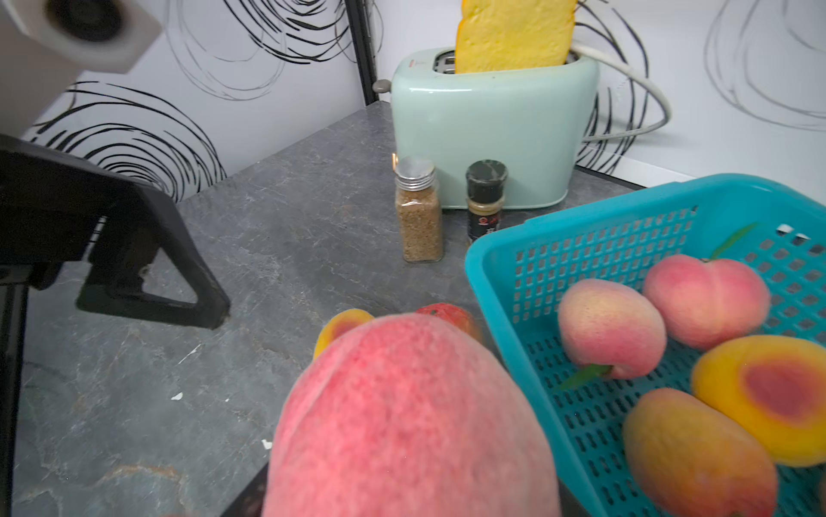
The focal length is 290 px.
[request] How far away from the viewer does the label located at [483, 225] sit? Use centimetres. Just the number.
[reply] 31.7
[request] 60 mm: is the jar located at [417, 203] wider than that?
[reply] No
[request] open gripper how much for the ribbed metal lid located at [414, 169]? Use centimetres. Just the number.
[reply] 4.0
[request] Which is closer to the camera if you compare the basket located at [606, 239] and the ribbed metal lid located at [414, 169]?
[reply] basket
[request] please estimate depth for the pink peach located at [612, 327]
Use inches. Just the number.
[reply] 8.1
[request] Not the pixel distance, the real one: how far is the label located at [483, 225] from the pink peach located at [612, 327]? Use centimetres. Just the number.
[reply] 15.0
